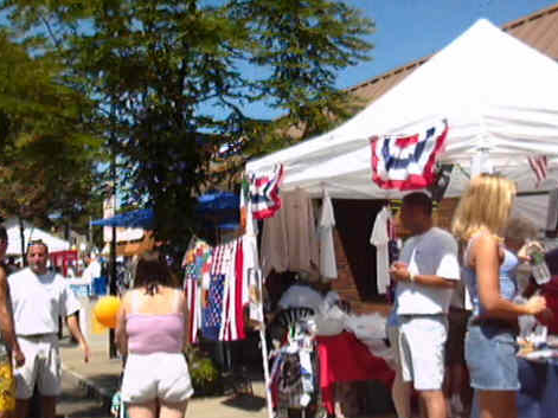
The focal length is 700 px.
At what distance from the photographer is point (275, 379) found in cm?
701

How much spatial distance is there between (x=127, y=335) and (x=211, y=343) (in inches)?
170

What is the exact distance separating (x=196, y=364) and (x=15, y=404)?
2597 mm

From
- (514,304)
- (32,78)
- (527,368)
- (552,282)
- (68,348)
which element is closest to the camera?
(514,304)

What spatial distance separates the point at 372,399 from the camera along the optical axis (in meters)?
7.13

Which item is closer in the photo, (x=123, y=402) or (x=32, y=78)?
(x=123, y=402)

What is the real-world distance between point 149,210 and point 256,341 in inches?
97.1

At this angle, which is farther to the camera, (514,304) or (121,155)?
(121,155)

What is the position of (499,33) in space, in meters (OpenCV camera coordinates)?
(1.96, -1.56, 6.29)

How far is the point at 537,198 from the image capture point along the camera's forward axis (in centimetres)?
916

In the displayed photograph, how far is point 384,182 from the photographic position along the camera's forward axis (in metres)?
5.30

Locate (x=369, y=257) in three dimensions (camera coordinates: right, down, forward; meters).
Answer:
(1.95, 1.05, 15.20)

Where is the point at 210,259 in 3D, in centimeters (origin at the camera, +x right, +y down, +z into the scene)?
(-76, 57, 782)

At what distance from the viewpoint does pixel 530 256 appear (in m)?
4.24

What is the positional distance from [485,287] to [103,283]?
18102 millimetres

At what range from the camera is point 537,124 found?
196 inches

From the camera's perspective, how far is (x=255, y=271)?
283 inches

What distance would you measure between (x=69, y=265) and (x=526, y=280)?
23.8 m

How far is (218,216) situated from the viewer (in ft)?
31.0

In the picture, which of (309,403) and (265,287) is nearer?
(309,403)

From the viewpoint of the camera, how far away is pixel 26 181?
877 centimetres

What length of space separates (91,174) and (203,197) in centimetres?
154

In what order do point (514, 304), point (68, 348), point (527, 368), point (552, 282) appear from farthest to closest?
point (68, 348) > point (552, 282) > point (527, 368) > point (514, 304)
